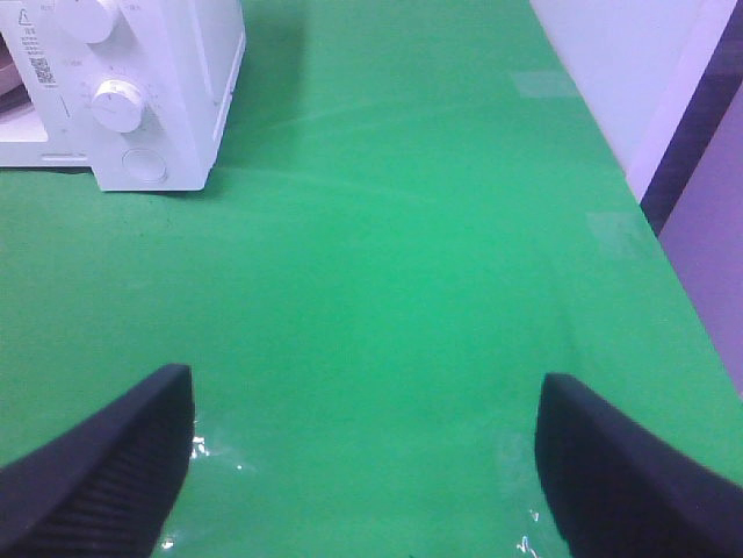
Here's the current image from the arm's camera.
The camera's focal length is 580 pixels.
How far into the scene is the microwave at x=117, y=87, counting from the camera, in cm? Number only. 43.4
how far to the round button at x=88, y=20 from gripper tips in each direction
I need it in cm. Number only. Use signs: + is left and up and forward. [18.1, 8.0, 32.2]
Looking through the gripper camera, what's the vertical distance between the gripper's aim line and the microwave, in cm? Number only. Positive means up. 3.5
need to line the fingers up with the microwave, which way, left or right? left
